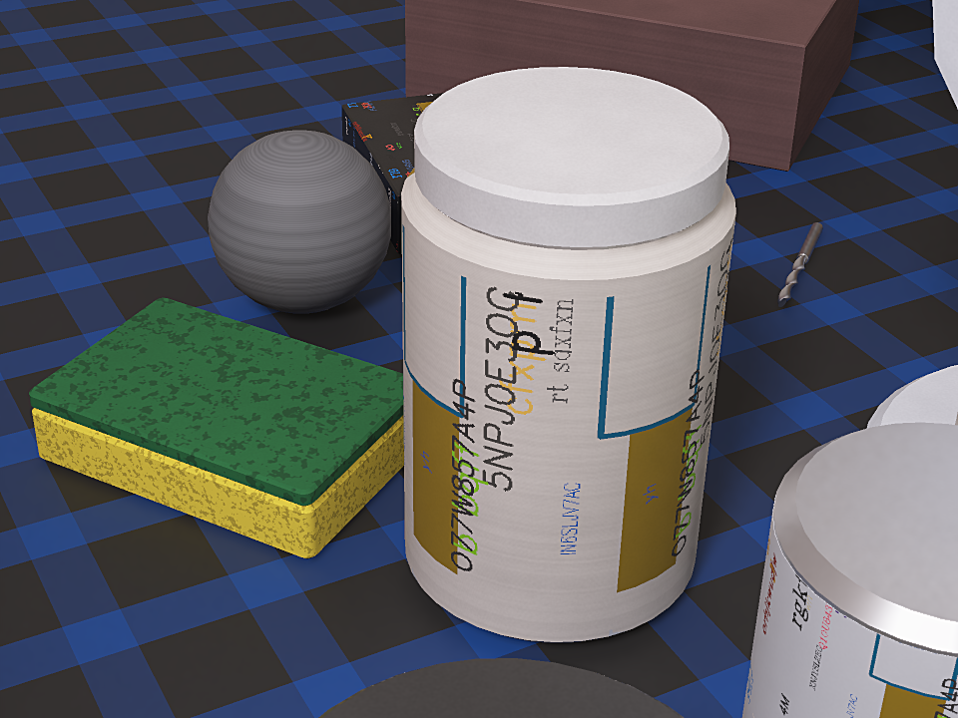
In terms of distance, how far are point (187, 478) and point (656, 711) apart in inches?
10.07

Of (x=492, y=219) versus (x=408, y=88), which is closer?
(x=492, y=219)

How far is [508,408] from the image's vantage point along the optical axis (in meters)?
0.405

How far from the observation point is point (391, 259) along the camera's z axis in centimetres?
63.4

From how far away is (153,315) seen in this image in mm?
545

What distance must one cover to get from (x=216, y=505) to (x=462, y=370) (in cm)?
11.7

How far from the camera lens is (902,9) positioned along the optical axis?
2.868ft

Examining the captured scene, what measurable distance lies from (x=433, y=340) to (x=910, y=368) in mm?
233

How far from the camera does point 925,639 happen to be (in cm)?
30.1

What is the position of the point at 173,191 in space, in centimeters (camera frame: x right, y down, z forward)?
(-12.9, -7.1, 67.9)

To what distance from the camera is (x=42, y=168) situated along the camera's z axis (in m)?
0.696

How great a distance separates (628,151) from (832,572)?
0.128 meters

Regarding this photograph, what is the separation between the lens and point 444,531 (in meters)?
0.440

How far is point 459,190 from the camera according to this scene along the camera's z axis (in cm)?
38.5

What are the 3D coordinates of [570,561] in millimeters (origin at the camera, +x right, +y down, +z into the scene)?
(24, 54, 429)

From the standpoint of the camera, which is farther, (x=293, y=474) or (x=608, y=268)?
(x=293, y=474)

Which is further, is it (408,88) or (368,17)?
(368,17)

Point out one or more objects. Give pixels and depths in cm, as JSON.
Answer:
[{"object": "sponge", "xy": [227, 424], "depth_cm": 49.2}, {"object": "ball", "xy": [299, 221], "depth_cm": 55.5}]
